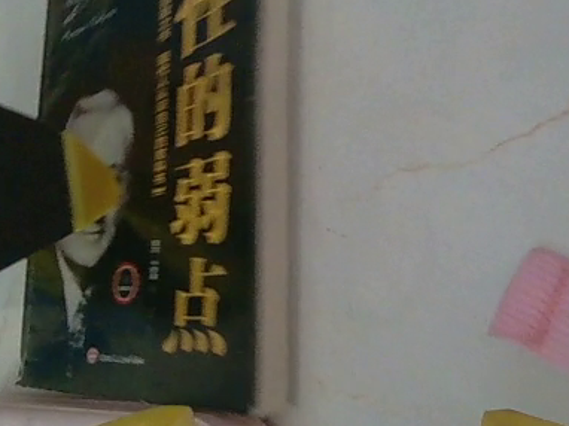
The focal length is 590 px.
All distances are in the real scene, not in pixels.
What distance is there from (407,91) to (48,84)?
0.187 metres

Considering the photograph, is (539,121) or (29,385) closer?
(539,121)

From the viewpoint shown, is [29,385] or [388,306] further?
[29,385]

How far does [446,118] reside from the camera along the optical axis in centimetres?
17.2

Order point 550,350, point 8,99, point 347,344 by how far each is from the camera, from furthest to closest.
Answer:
point 8,99 > point 347,344 > point 550,350

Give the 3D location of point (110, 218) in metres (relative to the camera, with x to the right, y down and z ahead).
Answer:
(-0.069, 0.002, 0.239)

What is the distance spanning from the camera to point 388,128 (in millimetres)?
184

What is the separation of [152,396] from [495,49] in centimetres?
15.9

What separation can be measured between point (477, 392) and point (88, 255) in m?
0.163

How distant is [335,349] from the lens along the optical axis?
0.604ft

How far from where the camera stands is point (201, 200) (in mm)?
206

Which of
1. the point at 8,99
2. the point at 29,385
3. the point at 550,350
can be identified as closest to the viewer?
the point at 550,350

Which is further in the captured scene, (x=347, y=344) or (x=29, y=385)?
(x=29, y=385)

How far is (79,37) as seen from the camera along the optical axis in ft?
0.909

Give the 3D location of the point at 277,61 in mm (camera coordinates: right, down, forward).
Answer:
(-2, -53, 207)

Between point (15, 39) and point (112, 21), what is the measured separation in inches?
4.84

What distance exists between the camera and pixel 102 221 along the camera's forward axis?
0.242 meters

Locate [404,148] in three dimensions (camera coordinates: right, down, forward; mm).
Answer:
(37, -20, 179)

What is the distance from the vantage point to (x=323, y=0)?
0.685ft

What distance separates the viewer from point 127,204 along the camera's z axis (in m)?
0.234

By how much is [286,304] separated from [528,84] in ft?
0.333

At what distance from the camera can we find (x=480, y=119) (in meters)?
0.165

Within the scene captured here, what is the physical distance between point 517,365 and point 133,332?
0.136 meters
